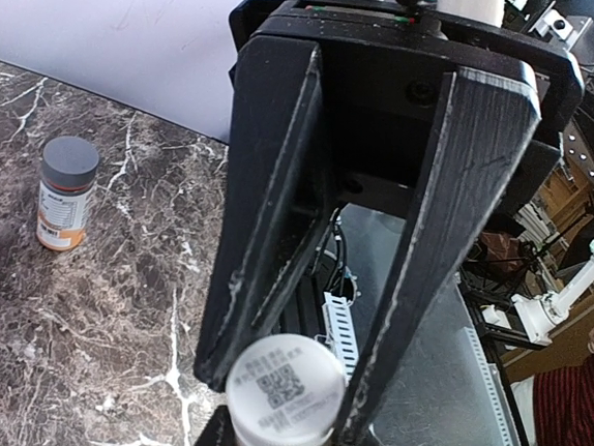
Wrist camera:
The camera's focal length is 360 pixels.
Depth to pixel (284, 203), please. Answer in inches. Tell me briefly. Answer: From where the picture was taken, pixel (284, 203) is about 2.8 in away.
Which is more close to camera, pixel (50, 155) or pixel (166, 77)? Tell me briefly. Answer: Of pixel (50, 155) and pixel (166, 77), the camera is closer to pixel (50, 155).
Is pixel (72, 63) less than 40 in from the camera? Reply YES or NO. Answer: YES
